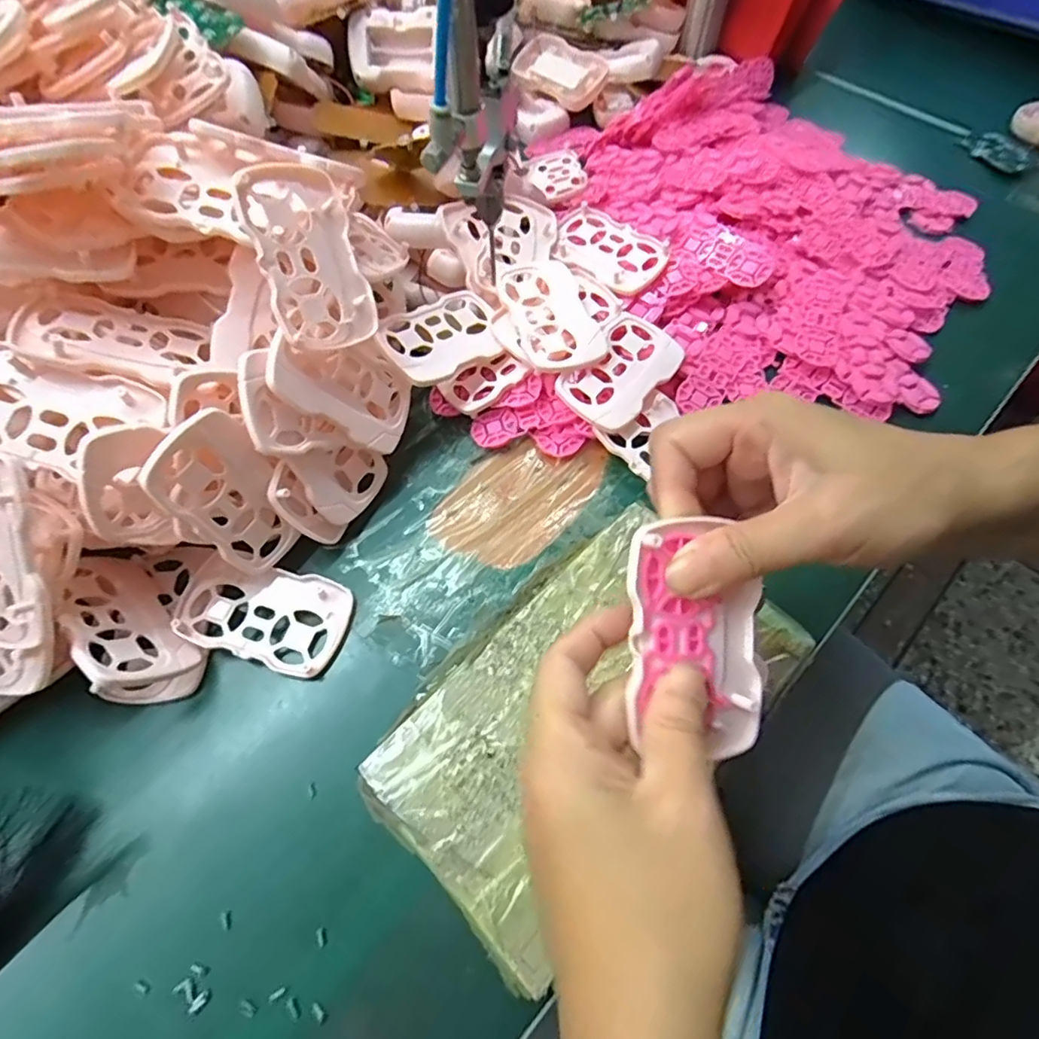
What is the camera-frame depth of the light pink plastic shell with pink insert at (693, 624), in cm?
20.8
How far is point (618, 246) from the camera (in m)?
0.405
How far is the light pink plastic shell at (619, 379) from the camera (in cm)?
36.8
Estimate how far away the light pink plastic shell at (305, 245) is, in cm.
29.2
